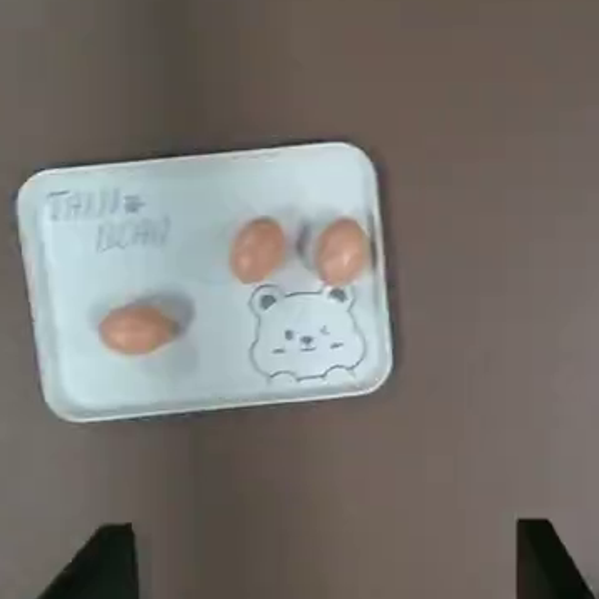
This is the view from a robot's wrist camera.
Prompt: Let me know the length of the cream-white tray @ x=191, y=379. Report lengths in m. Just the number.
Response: 0.316

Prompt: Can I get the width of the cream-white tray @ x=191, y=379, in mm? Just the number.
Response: 223

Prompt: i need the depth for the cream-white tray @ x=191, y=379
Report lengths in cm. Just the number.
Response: 57.6

